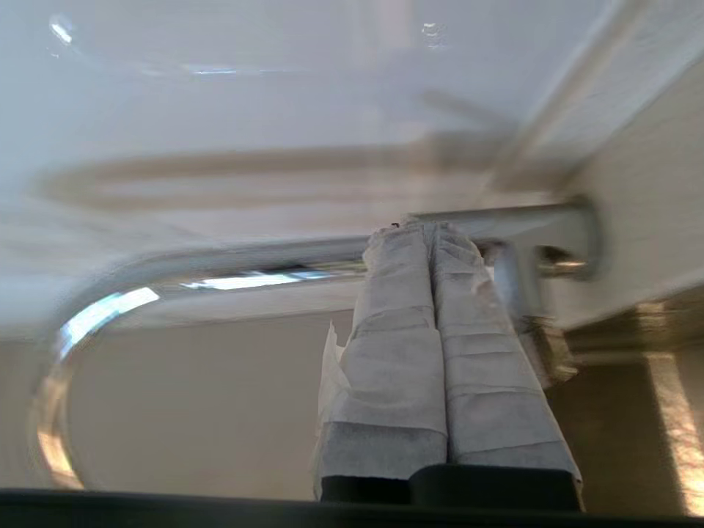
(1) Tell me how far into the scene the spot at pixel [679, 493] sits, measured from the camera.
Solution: Depth: 19.0 inches.
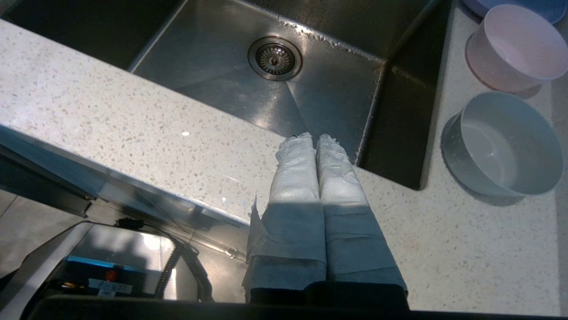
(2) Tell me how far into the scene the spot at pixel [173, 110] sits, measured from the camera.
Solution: Depth: 11.8 inches.
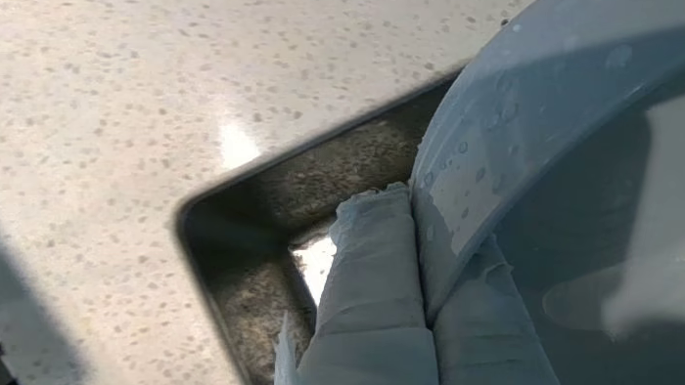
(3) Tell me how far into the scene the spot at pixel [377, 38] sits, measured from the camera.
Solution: Depth: 12.5 inches.
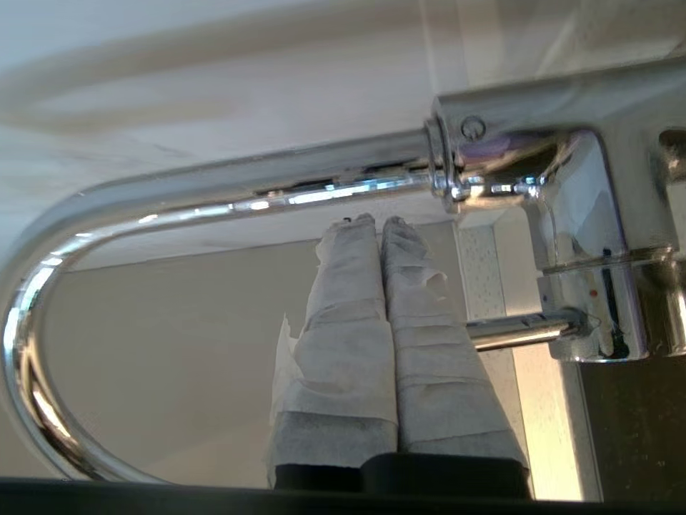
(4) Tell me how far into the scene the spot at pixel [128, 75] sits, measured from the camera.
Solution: Depth: 8.6 inches.
